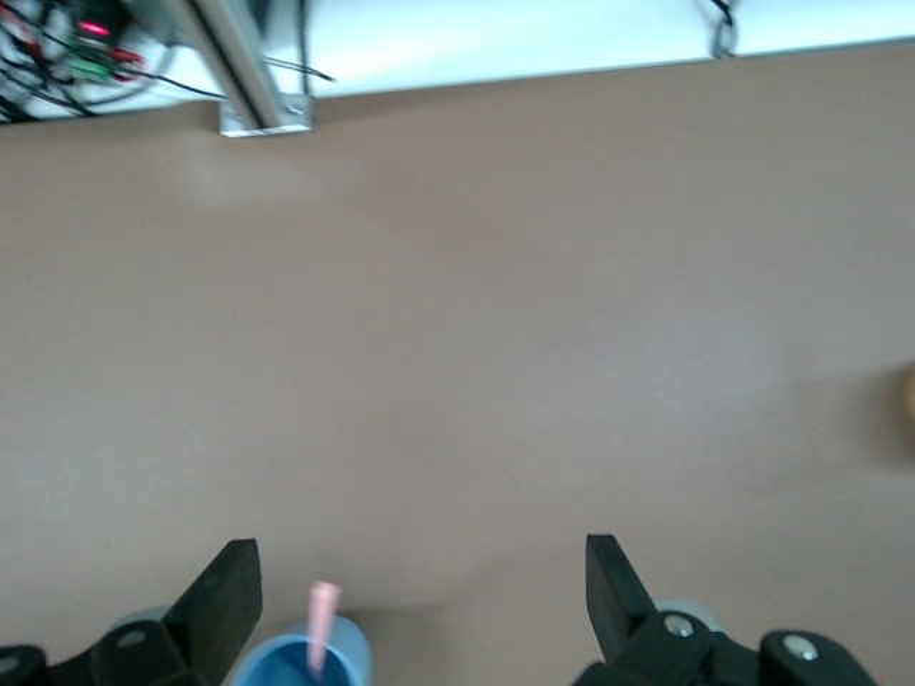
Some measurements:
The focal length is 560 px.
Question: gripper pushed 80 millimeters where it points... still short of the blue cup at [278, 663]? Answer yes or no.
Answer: yes

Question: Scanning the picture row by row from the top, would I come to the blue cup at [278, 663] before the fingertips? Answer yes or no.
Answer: no

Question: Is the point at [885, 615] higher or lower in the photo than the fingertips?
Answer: lower

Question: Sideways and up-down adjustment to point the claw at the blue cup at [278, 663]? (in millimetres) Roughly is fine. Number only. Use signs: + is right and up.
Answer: [-114, -184]

